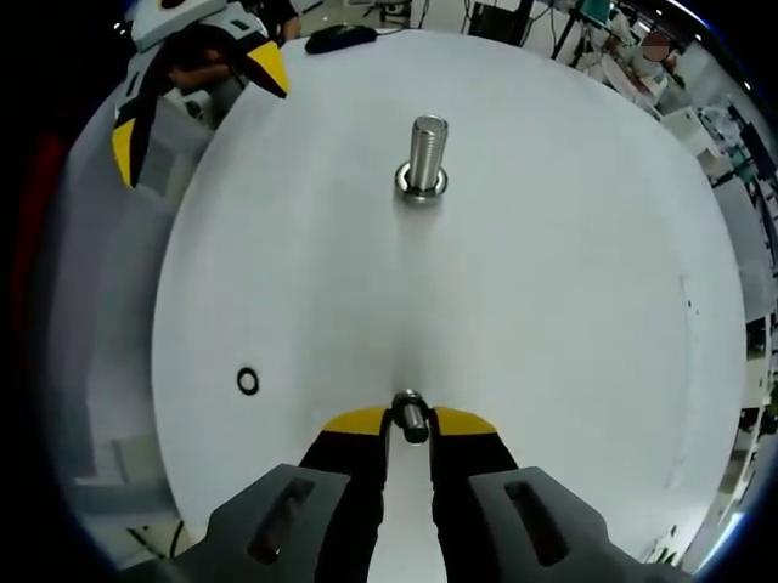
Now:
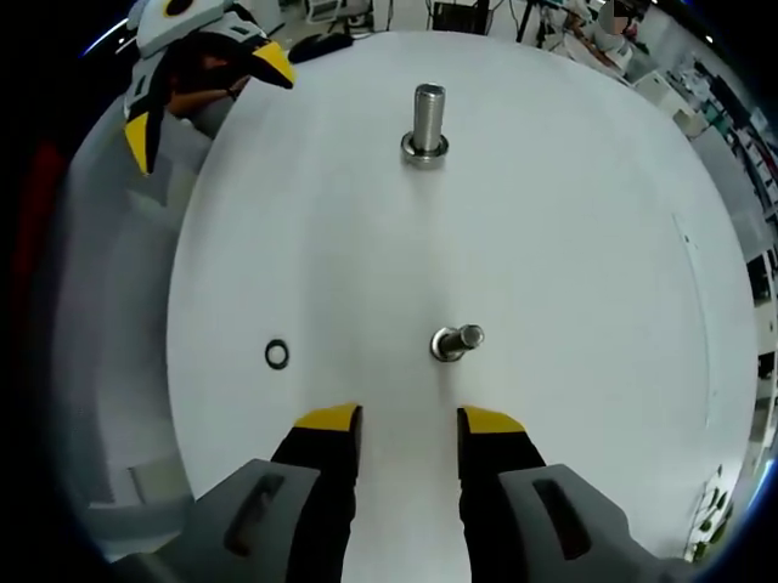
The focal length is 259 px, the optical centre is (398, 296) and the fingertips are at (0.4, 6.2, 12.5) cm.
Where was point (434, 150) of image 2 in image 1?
[430, 189]
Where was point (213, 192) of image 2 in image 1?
[204, 198]
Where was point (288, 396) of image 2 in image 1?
[257, 419]
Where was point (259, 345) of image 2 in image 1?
[232, 370]
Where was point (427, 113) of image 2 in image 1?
[424, 151]
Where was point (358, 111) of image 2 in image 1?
[360, 123]
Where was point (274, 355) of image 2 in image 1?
[245, 381]
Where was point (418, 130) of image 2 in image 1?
[414, 167]
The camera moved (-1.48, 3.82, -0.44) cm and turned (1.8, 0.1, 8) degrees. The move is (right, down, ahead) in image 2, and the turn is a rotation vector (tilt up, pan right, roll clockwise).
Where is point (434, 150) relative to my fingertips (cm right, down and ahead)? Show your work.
In image 1: (430, 189)
Lens distortion: too large to triangulate
Estimated depth: about 16.5 cm
Right of the camera: about 2.6 cm
Down from the camera: about -10.7 cm
Offset = (right, down, depth) - fingertips = (2.6, -10.7, 16.5) - (0.4, 6.2, 12.5) = (2.2, -16.9, 4.0) cm
Between the fingers? no
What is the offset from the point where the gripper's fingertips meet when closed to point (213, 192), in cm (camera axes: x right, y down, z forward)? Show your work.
In image 1: (204, 198)
Lens distortion: too large to triangulate
Estimated depth: about 18.6 cm
Right of the camera: about -17.7 cm
Down from the camera: about -10.0 cm
Offset = (right, down, depth) - fingertips = (-17.7, -10.0, 18.6) - (0.4, 6.2, 12.5) = (-18.1, -16.2, 6.1) cm
Between the fingers? no
